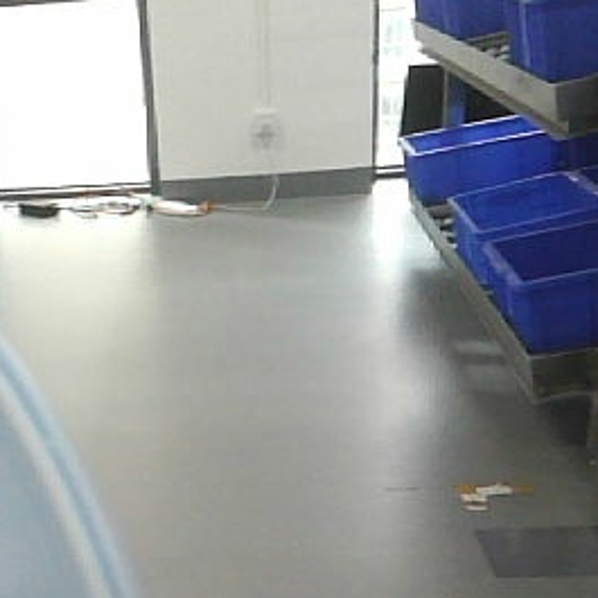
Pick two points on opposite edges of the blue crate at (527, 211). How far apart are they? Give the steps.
Physical size ~ 36.6 cm
Opposite edges: (456, 247), (587, 182)
Size in pixels = sqrt((587 - 456)**2 + (247 - 182)**2) = 146 px
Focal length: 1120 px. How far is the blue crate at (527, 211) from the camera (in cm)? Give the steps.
Distance = focal length * physical size / size in pixels = 1120 * 36.6 / 146 = 280.8 cm
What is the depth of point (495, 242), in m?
2.601
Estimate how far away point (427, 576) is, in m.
2.026
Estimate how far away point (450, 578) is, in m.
2.014
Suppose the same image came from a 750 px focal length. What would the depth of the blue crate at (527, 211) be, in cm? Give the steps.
Distance = focal length * physical size / size in pixels = 750 * 36.6 / 146 = 188.0 cm
